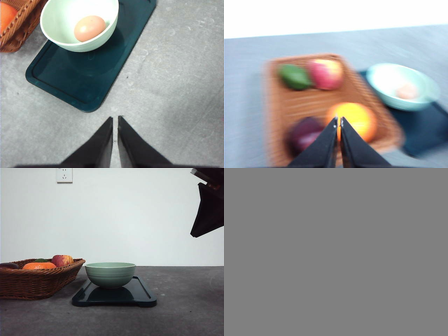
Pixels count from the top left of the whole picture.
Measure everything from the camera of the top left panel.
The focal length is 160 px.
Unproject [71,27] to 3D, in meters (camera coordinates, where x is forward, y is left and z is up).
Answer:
(0.310, 0.085, 0.109)

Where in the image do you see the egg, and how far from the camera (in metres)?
(89, 28), 0.265 metres

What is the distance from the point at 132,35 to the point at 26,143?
0.861ft

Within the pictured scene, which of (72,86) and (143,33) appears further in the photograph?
(143,33)

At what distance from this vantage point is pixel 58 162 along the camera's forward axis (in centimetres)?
24.4

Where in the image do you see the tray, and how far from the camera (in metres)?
(87, 69), 0.288 metres

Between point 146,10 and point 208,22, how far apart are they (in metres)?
0.116

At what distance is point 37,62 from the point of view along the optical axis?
0.309 metres

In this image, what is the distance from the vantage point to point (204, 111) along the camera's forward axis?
23.8 cm

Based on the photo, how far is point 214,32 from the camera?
0.280m

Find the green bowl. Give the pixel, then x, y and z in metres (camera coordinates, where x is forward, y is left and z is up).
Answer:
(66,38), at (0.296, 0.091, 0.084)

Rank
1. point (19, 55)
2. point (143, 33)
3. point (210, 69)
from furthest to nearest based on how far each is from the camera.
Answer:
point (19, 55) > point (143, 33) > point (210, 69)

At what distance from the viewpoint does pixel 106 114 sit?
10.19 inches

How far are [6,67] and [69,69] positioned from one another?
13.8cm

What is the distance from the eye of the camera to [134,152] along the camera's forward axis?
75 millimetres

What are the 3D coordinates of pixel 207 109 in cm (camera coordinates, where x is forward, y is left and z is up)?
(23.8, -13.9, -3.8)

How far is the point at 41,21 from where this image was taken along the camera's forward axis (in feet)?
0.865

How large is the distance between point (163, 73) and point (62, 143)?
0.660 feet

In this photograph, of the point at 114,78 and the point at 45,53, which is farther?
the point at 45,53

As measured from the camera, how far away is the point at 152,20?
309 mm
